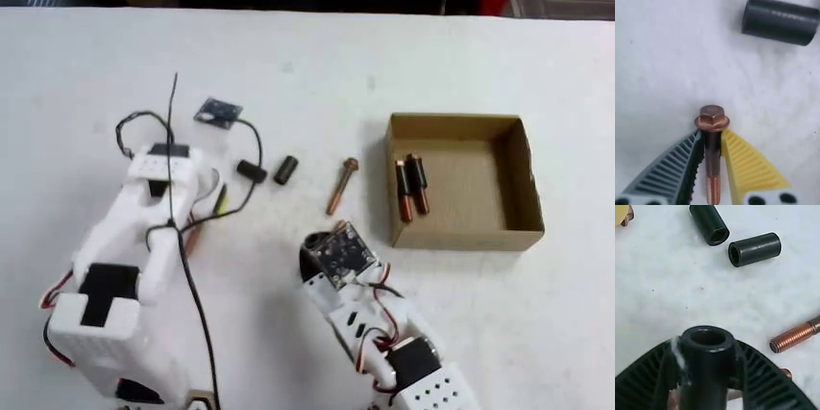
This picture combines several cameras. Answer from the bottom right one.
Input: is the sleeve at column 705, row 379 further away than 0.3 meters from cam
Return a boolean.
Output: False
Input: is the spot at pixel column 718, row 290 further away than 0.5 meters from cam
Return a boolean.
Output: False
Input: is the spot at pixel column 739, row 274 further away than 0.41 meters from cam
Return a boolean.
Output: False
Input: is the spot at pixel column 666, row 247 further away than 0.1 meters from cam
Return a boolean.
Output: True
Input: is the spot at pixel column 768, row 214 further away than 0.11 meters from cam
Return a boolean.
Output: True
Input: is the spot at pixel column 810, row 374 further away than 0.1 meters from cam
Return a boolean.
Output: True
